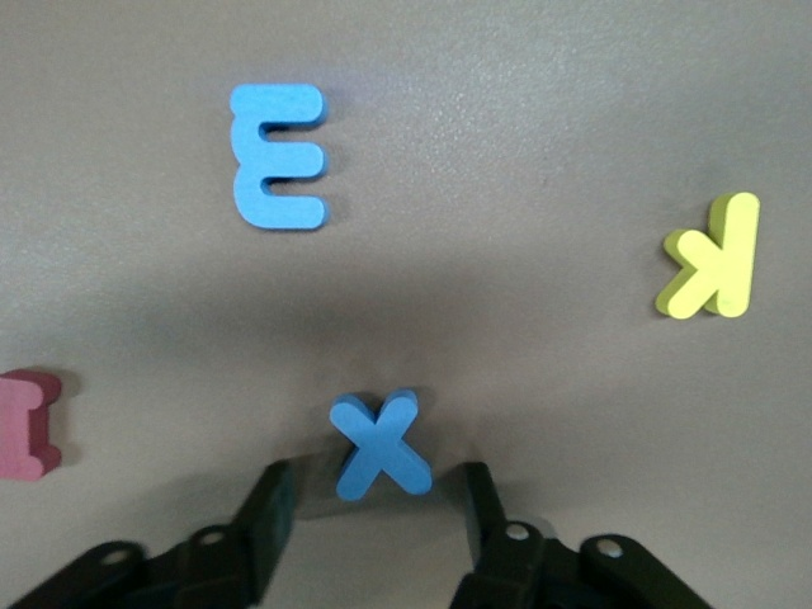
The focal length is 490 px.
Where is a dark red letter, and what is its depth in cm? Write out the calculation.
Location: (26, 425)
Edge pixels: (31, 371), (31, 481)
Apparent size = 481 - 371 = 110 px
True size ≈ 3.5 cm
Depth = focal length × true size / apparent size = 490 × 3.5 / 110 = 15.6 cm
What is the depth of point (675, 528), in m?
0.156
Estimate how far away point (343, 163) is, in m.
0.135
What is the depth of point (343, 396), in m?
0.147
